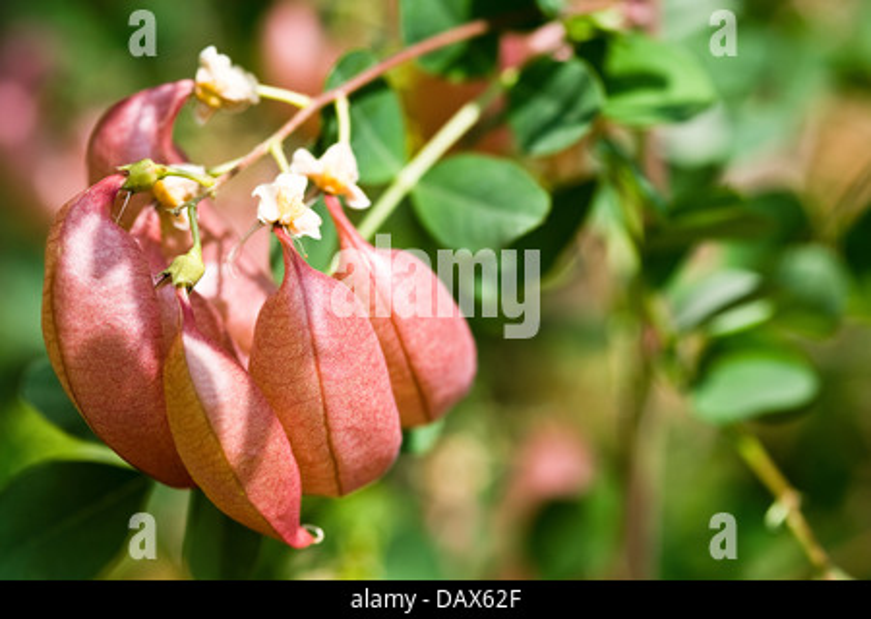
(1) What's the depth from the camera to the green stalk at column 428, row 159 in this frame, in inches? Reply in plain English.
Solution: It's 12.7 in away.
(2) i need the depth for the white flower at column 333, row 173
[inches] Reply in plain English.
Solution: Estimated at 10.5 in.
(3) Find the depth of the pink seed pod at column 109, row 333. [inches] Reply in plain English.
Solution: Its depth is about 9.9 in.
